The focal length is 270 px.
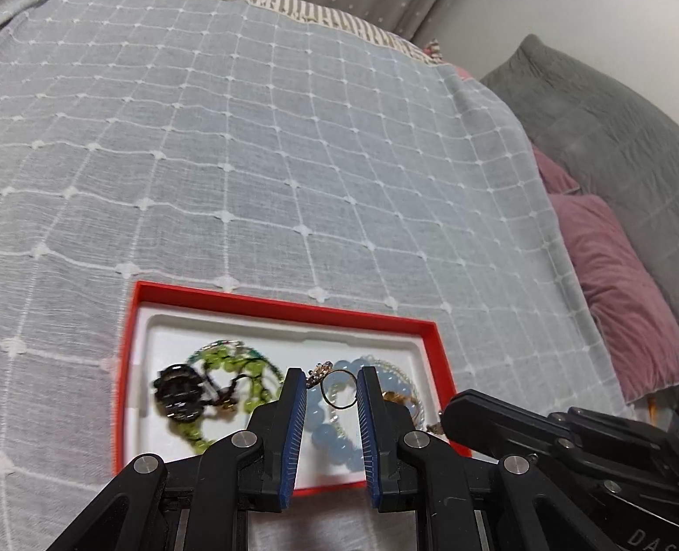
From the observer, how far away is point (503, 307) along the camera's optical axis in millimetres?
375

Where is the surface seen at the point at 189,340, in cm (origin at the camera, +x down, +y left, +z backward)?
(3.1, 7.2, -14.1)

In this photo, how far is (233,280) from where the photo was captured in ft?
0.719

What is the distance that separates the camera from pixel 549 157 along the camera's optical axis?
933mm

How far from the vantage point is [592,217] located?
665 mm

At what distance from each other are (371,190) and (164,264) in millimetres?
284

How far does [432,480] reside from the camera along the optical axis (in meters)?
0.062

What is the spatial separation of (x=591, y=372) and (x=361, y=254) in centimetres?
43.9

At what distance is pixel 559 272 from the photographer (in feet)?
1.617

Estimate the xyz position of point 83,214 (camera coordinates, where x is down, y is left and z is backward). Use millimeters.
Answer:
(-49, 196, -186)

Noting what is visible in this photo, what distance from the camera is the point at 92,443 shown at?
0.111 m

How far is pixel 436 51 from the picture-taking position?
0.727 metres

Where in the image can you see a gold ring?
[339,389]

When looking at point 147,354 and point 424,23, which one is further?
point 424,23

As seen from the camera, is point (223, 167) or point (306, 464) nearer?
point (306, 464)

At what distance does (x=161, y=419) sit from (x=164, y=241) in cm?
14.0

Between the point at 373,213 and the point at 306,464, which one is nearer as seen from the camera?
the point at 306,464

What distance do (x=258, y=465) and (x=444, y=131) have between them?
0.708 m
